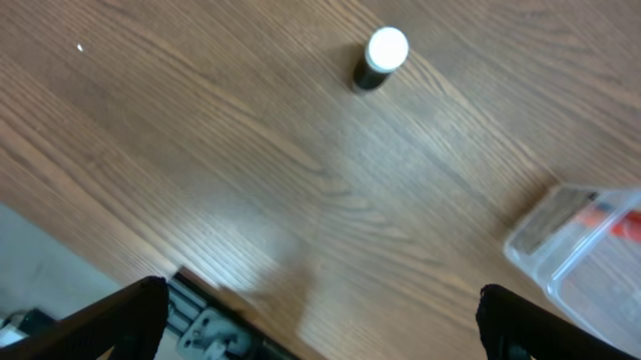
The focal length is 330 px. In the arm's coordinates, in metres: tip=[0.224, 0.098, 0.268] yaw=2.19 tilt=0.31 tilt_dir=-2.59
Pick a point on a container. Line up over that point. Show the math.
Container: at (573, 245)
Going straight down, the gripper lands at: (315, 175)
Offset right in the image: about 0.228 m
Offset up in the image: about -0.048 m
Image right, in the arm's axes = (cos(yaw), sin(yaw)) = (cos(2.19), sin(2.19)) = (-0.580, 0.814)
Image up, in the arm's axes = (-sin(yaw), cos(yaw)) = (-0.814, -0.580)
Move = offset right * image right + offset up * image up = 0.228 * (-0.580, 0.814) + (-0.048) * (-0.814, -0.580) = (-0.093, 0.213) m
New position = tip + move = (0.224, 0.098) + (-0.093, 0.213) = (0.131, 0.311) m
Distance to move = sqrt((-0.093)^2 + 0.213^2) = 0.232 m
Lined up before the move (within 0.02 m)? 0.232 >= 0.02, so no
